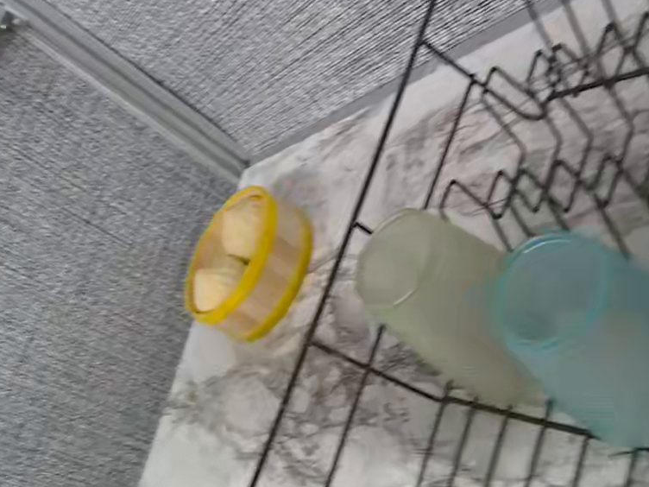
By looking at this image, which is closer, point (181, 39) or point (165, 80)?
point (181, 39)

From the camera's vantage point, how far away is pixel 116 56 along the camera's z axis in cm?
83.7

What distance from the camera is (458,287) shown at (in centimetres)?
30.0

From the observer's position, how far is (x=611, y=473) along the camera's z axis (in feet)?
1.046

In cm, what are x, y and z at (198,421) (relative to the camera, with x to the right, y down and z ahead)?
(-15.4, 20.3, 67.4)

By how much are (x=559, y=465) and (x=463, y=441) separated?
0.070 m

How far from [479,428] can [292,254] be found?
29.9 centimetres

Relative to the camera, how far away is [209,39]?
0.768m

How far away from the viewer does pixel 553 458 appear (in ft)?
1.129

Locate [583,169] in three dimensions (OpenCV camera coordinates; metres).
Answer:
(0.182, -0.047, 0.432)

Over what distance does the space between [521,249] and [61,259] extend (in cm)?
66.9

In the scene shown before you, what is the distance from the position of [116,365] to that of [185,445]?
0.188m

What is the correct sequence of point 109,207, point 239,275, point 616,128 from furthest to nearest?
point 109,207 > point 239,275 > point 616,128

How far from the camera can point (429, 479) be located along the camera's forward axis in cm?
40.1

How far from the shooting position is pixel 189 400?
71.0 centimetres

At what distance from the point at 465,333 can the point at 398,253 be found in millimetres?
54

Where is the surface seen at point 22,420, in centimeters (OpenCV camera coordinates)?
(-39.1, 21.3, 70.1)

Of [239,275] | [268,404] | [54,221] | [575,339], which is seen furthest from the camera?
[54,221]

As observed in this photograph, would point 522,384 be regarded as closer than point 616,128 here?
Yes

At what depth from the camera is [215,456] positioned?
61.4 centimetres

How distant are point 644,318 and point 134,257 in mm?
720

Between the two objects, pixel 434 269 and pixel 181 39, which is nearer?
pixel 434 269

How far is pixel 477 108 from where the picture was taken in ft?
1.812
